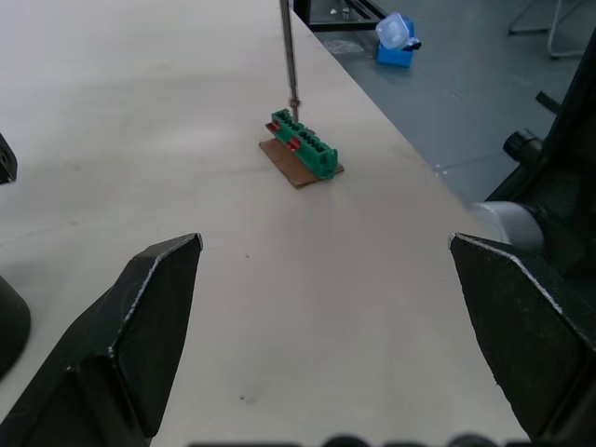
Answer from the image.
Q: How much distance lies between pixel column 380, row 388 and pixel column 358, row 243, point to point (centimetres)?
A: 6.1 centimetres
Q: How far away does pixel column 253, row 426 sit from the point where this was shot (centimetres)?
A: 11.4 centimetres
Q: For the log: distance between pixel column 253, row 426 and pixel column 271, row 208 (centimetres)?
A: 9.4 centimetres
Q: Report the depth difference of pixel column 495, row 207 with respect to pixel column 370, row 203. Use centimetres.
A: 14.1 centimetres
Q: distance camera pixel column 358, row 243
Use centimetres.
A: 16.3 centimetres
